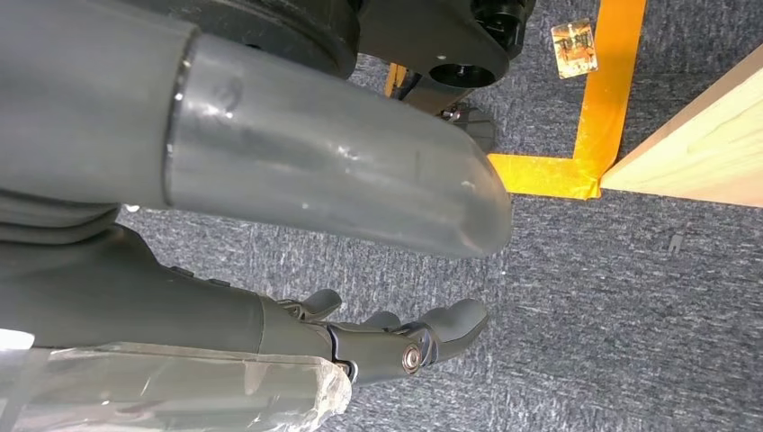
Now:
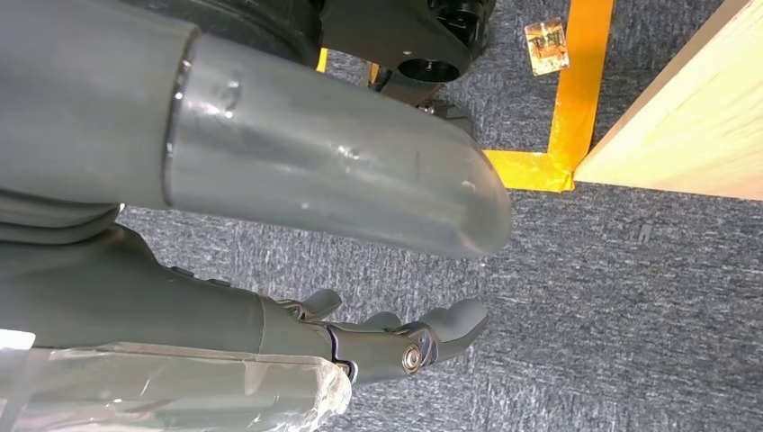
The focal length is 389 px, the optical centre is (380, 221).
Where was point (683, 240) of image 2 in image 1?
[716, 252]
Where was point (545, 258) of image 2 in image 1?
[569, 268]
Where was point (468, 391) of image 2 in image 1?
[485, 402]
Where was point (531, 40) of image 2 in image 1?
[557, 42]
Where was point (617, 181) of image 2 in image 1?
[647, 189]
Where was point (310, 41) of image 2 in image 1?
[349, 47]
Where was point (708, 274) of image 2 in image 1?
[743, 288]
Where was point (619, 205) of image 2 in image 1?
[648, 214]
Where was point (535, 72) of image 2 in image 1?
[561, 75]
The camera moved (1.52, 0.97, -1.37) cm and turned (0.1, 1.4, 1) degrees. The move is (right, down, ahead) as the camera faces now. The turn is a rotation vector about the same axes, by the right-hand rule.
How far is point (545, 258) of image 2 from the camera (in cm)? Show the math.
Same point in image 1: (569, 268)
Lens distortion: small
With the camera's turn undone = (569, 268) rotated by (-0.1, -1.4, -1) degrees = (558, 265)
Shift in x = 558 - 545 = 13 px
Pixels from centre = 558 - 380 = 178 px
Depth = (focal length * move right - pixels from centre * move ahead) / shift = (389 * 1.52 - 178 * (-1.37)) / 13 = (591.28 - (-243.86)) / 13 = 835.14 / 13 = 64.2 cm
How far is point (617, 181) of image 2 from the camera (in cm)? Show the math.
Same point in image 1: (647, 189)
Lens distortion: small
With the camera's turn undone = (647, 189) rotated by (-0.1, -1.4, -1) degrees = (633, 186)
Shift in x = 633 - 617 = 16 px
Pixels from centre = 633 - 380 = 253 px
Depth = (focal length * move right - pixels from centre * move ahead) / shift = (389 * 1.52 - 253 * (-1.37)) / 16 = (591.28 - (-346.61)) / 16 = 937.89 / 16 = 58.6 cm
